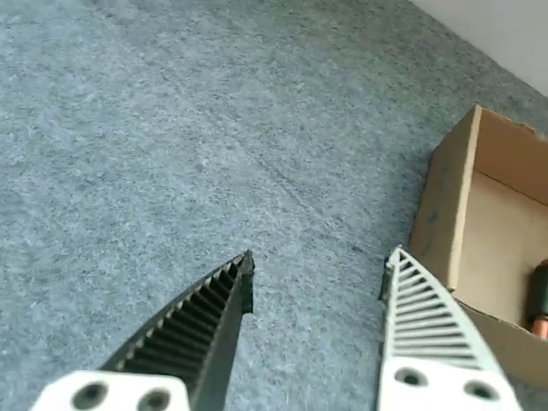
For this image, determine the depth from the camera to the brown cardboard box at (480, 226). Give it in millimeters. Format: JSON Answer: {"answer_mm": 275}
